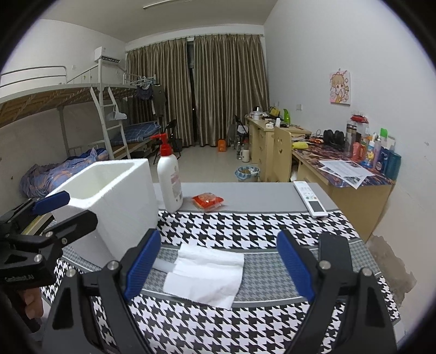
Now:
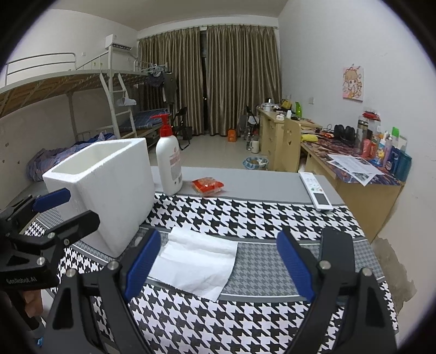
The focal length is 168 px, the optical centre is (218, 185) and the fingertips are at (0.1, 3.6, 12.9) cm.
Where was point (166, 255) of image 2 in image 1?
[179, 271]
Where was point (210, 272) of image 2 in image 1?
[222, 284]
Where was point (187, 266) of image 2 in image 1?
[200, 280]
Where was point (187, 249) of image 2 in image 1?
[197, 264]
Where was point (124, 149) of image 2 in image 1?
[129, 172]
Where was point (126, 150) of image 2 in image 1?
[131, 172]
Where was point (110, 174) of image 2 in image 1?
[118, 198]
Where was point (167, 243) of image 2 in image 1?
[177, 259]
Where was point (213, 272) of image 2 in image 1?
[225, 283]
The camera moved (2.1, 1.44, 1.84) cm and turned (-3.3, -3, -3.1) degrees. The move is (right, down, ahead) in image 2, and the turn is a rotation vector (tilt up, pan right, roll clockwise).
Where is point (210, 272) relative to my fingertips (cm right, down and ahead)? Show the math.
In image 1: (222, 284)
Lens distortion: significant, but it mostly cancels in the depth
With the camera's turn undone = (222, 284) rotated by (3.3, 3, 3.1) degrees = (226, 272)
Disparity in x = 226 - 210 = 16 px
Pixels from centre = 226 - 218 = 8 px
Depth = (focal length * move right - pixels from centre * move ahead) / disparity = (168 * 2.1 - 8 * 1.84) / 16 = (352.8 - 14.72) / 16 = 338.08 / 16 = 21.1 cm
Right of the camera ≈ -1.0 cm
Down from the camera ≈ 12.2 cm
From the fingertips = (right, down, depth) - fingertips = (-1.0, 12.2, 21.1) - (0.1, 3.6, 12.9) = (-1.1, 8.6, 8.2) cm
Between the fingers? no
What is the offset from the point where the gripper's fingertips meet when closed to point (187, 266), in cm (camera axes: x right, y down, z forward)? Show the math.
In image 1: (200, 280)
Lens distortion: significant, but it mostly cancels in the depth
With the camera's turn undone = (200, 280) rotated by (3.3, 3, 3.1) degrees = (205, 266)
Disparity in x = 205 - 187 = 18 px
Pixels from centre = 205 - 218 = -13 px
Depth = (focal length * move right - pixels from centre * move ahead) / disparity = (168 * 2.1 - (-13) * 1.84) / 18 = (352.8 - (-23.92)) / 18 = 376.72 / 18 = 20.9 cm
Right of the camera ≈ -4.3 cm
Down from the camera ≈ 11.2 cm
From the fingertips = (right, down, depth) - fingertips = (-4.3, 11.2, 20.9) - (0.1, 3.6, 12.9) = (-4.4, 7.6, 8.0) cm
Between the fingers? no
